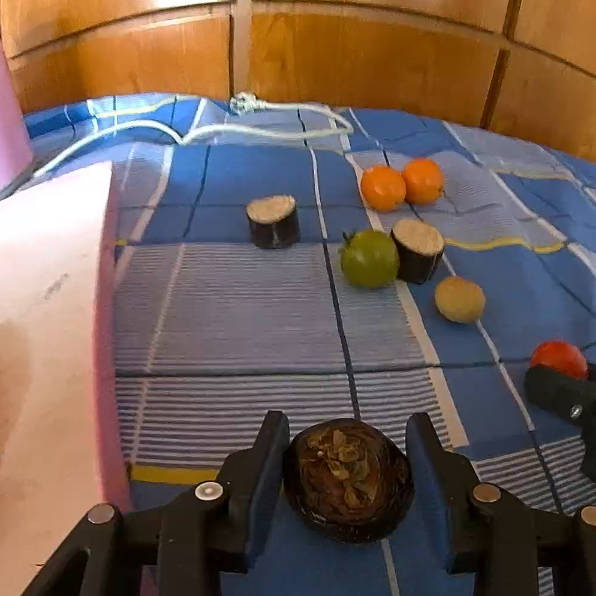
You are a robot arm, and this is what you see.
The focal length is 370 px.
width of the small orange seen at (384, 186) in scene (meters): 0.035
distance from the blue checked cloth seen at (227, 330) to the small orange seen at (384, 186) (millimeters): 165
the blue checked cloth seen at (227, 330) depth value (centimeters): 17.5
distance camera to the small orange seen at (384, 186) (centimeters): 26.5
